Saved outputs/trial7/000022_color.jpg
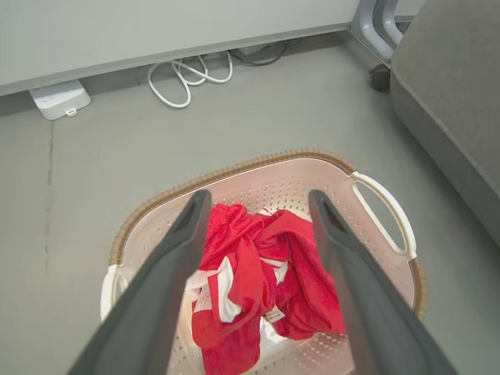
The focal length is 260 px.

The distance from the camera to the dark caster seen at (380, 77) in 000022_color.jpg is 23 inches.
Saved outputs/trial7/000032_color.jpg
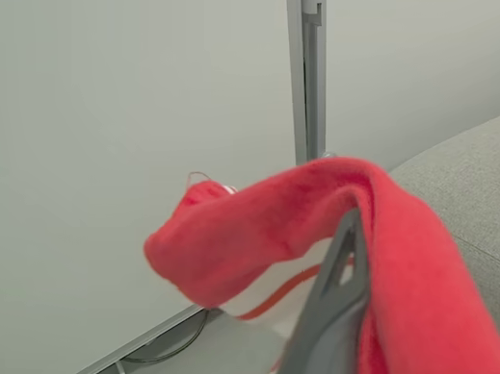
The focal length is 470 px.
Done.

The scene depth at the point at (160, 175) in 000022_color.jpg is 18 inches.
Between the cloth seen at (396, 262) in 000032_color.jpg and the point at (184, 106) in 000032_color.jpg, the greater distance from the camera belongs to the point at (184, 106) in 000032_color.jpg.
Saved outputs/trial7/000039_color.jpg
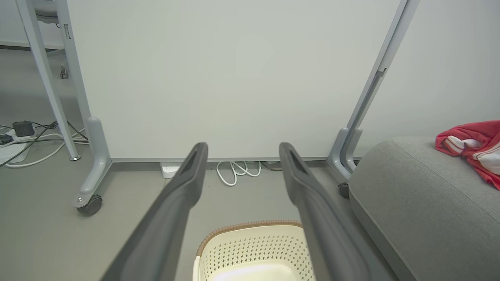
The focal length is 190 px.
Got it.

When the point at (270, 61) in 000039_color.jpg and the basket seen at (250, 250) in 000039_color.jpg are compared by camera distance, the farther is the point at (270, 61) in 000039_color.jpg.
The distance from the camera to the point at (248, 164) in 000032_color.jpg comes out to 30 inches.
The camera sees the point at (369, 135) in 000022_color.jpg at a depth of 21 inches.
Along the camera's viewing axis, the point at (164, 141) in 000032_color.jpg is 26 inches out.
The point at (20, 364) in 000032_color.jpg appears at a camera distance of 26 inches.
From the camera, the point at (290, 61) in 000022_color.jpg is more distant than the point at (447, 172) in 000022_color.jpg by 9 inches.
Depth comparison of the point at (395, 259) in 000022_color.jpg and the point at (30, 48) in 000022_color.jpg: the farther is the point at (30, 48) in 000022_color.jpg.
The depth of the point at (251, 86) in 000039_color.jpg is 25 inches.
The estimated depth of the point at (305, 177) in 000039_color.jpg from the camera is 3 inches.
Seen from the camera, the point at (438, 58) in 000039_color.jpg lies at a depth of 28 inches.
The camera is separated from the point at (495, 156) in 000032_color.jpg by 21 inches.
